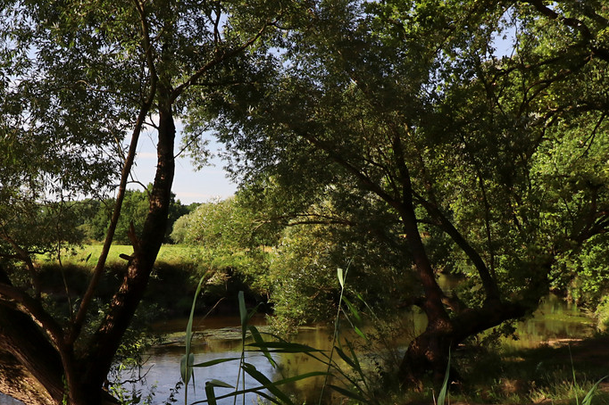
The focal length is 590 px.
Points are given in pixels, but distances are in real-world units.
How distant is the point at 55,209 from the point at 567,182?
383 inches

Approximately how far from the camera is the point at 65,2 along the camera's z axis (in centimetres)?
669

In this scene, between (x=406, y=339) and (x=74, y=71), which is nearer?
(x=74, y=71)

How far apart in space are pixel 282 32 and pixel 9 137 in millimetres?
4429

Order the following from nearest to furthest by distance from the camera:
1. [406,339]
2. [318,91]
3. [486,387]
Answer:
1. [318,91]
2. [486,387]
3. [406,339]

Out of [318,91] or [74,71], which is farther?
[318,91]

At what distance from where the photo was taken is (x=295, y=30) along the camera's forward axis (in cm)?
916

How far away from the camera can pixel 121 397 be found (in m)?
8.23

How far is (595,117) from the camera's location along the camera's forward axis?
14937mm

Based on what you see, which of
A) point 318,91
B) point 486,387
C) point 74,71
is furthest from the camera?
point 486,387

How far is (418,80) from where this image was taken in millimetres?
10632

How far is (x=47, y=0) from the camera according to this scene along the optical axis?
22.1 ft

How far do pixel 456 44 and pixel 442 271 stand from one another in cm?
721

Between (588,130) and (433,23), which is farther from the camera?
(588,130)

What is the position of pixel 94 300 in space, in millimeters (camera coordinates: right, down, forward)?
(-3686, 1709, 9733)

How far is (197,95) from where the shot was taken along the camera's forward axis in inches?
343

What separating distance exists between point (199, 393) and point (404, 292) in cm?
687

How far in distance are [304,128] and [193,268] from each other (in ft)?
55.1

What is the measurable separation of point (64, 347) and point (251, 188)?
492 cm

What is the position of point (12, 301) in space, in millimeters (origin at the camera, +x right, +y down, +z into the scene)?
(-3696, 1248, 6915)

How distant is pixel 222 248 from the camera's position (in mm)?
13402

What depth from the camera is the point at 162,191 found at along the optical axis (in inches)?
320

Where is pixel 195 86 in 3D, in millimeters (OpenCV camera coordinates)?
(-1616, -1628, 8422)
